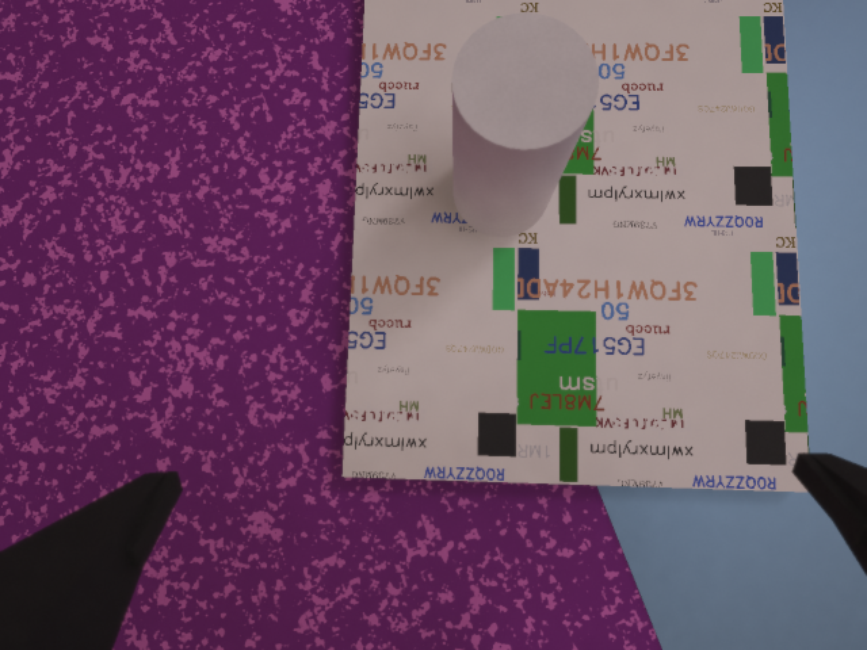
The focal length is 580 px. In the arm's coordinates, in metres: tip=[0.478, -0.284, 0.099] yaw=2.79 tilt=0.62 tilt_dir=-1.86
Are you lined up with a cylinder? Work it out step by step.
Cylinder: pixel (516, 118)
Going straight down, the gripper lands at: (472, 437)
Gap right in the image ≈ 0.011 m
Gap up in the image ≈ 0.078 m
Image right, in the arm's axes = (cos(yaw), sin(yaw)) = (cos(2.79), sin(2.79)) = (-0.939, 0.344)
Image up, in the arm's axes = (-sin(yaw), cos(yaw)) = (-0.344, -0.939)
Move = gap right × image right + gap up × image up = 0.011 × (-0.939, 0.344) + 0.078 × (-0.344, -0.939) = (-0.037, -0.069) m
Target = tip + move = (0.478, -0.284) + (-0.037, -0.069) = (0.441, -0.353) m
Distance to move = √((-0.037)² + (-0.069)²) = 0.078 m
Lined up (within 0.02 m)? 0.078 ≥ 0.02, so no
